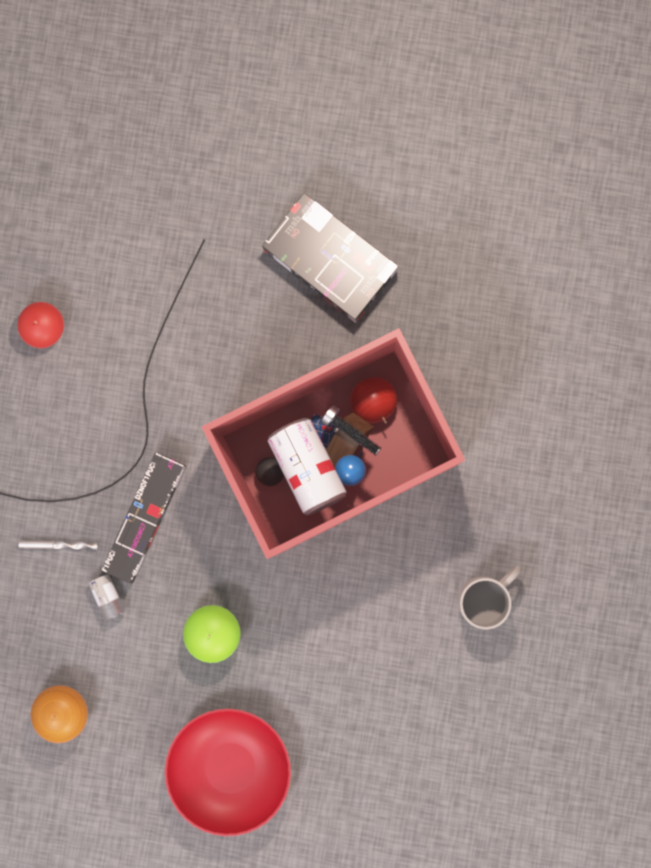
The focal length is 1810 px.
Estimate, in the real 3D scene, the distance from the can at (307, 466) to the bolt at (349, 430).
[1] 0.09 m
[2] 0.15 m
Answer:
1
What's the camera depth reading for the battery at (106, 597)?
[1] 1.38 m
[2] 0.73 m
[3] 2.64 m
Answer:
3
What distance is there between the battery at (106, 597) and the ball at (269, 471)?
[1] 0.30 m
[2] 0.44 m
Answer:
1
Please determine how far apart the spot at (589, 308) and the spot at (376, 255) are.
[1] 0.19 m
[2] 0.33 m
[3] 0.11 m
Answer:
2
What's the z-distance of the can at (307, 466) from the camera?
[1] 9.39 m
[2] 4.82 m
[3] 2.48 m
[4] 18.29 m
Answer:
3
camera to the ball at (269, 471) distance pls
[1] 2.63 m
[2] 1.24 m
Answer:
1
